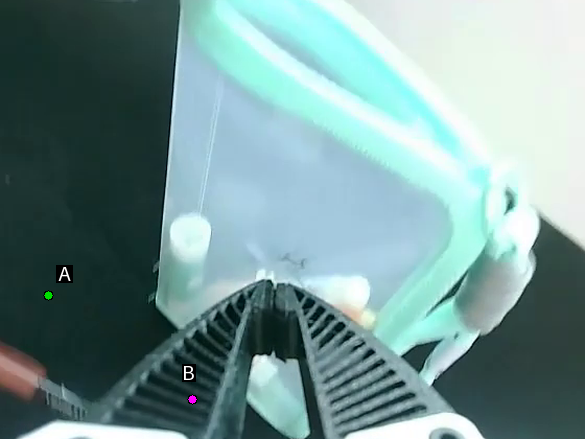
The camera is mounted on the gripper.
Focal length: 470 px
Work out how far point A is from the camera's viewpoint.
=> 11.5 in or so.
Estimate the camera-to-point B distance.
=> Depth: 3.5 in.
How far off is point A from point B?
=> I get 9.4 in.
